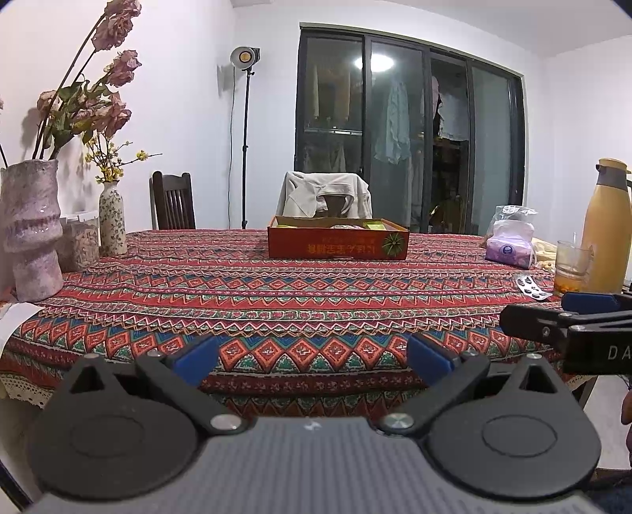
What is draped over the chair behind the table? A white cloth or garment is draped over the chair.
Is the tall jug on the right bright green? No, it's a tan-yellow colour.
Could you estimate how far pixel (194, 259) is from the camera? 0.614 m.
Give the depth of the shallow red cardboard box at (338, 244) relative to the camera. 0.656 m.
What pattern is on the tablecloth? Rows of diamonds and zigzag bands
